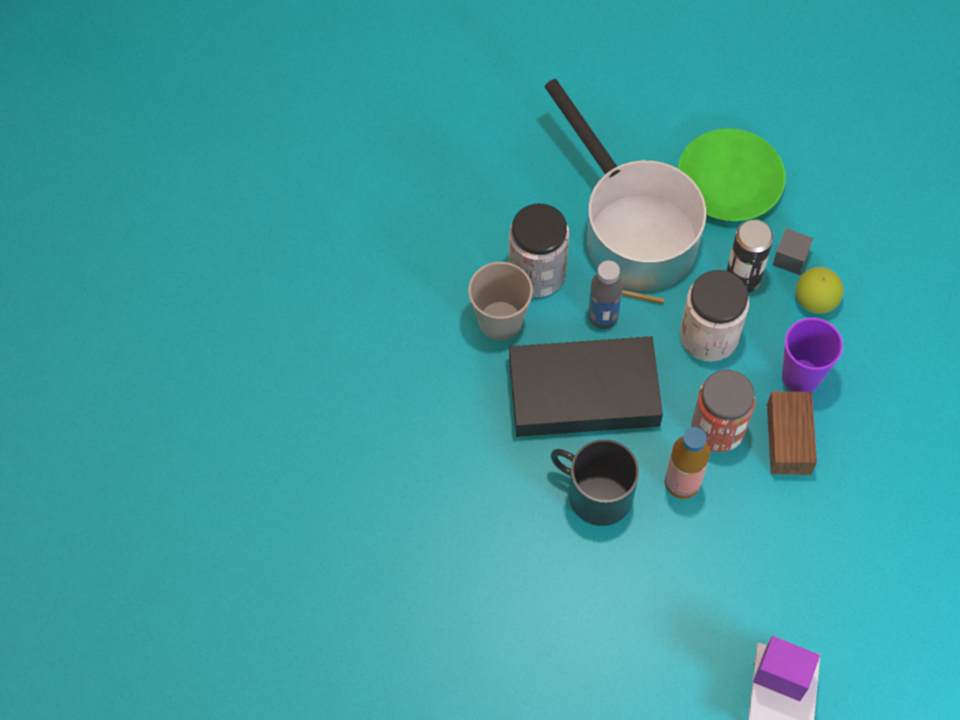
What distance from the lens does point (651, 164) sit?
8.172 ft

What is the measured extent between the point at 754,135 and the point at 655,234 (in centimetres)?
22.6

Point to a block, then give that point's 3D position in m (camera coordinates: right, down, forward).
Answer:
(791, 433), at (0.433, 0.102, 2.352)

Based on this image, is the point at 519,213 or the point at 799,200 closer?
the point at 519,213

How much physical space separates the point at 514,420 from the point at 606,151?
425 millimetres

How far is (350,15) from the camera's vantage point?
2.720 m

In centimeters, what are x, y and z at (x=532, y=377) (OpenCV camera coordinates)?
(7.4, 2.5, 239.8)

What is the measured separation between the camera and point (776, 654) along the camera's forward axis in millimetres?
2132

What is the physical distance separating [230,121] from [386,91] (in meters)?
0.248

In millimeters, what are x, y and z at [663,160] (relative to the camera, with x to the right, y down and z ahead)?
(282, -306, 2599)

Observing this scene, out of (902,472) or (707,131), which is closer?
(902,472)

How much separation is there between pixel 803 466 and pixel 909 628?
0.851 ft

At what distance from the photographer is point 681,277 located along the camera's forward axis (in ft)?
8.229

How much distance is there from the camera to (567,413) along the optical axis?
7.788 ft

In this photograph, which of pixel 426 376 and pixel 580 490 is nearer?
pixel 580 490

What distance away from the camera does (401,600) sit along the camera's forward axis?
90.70 inches

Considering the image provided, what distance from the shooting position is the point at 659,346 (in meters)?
2.464

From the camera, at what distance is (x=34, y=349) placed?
247.1 cm
